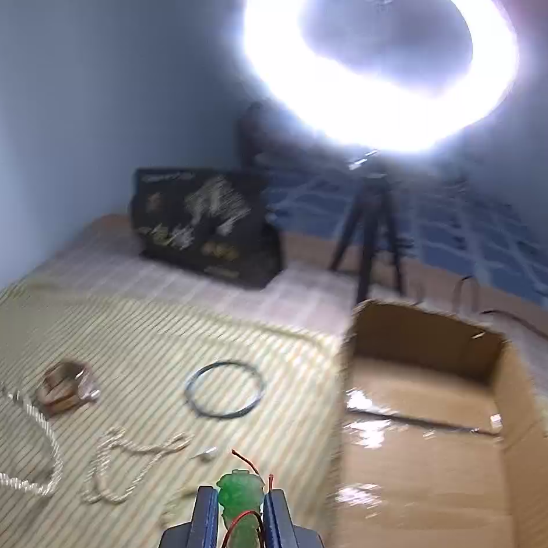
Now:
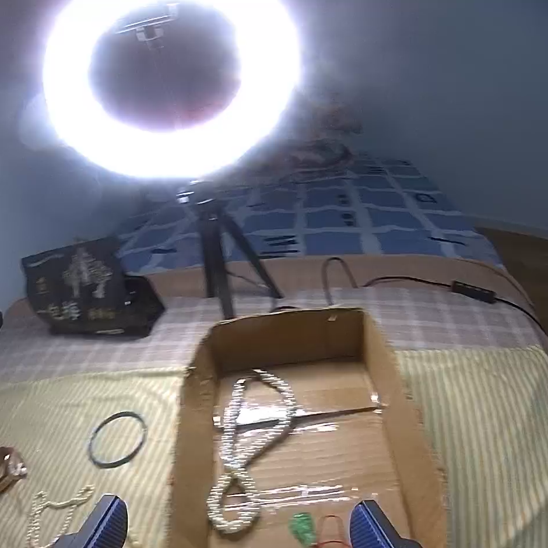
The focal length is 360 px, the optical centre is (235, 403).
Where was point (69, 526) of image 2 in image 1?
[148, 477]
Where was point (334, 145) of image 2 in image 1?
[455, 167]
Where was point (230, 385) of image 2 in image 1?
[364, 368]
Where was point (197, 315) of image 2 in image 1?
[320, 285]
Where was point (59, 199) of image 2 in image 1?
[173, 130]
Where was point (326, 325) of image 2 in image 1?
[469, 340]
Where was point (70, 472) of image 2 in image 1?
[158, 412]
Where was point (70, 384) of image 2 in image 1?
[167, 314]
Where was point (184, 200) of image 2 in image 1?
[356, 165]
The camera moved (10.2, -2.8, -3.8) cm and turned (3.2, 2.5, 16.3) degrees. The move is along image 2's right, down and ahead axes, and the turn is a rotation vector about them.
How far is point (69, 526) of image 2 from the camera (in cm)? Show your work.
Same point in image 1: (148, 477)
Lens distortion: too large to triangulate
Depth by eye: about 30.4 cm
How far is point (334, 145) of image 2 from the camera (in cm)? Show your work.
Same point in image 1: (455, 167)
Lens distortion: too large to triangulate
Depth by eye: about 83.8 cm
